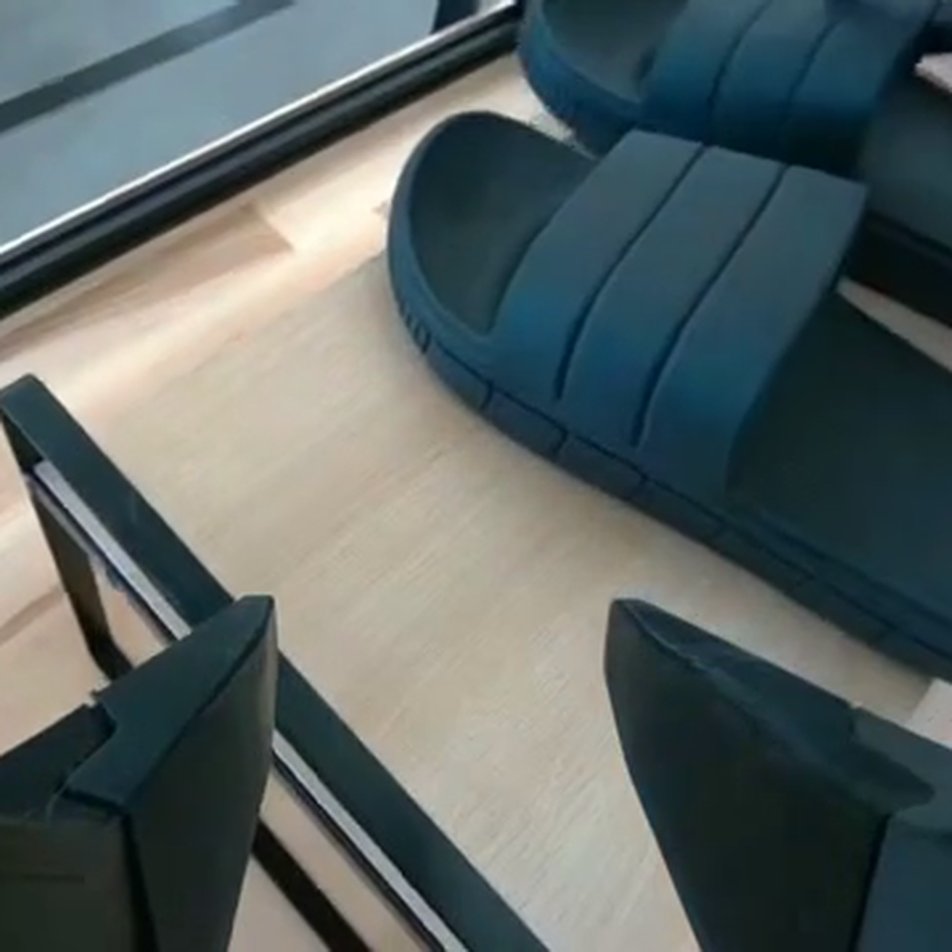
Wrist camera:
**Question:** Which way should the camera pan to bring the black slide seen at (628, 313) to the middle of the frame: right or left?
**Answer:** Right

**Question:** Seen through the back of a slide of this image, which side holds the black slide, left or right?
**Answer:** Left

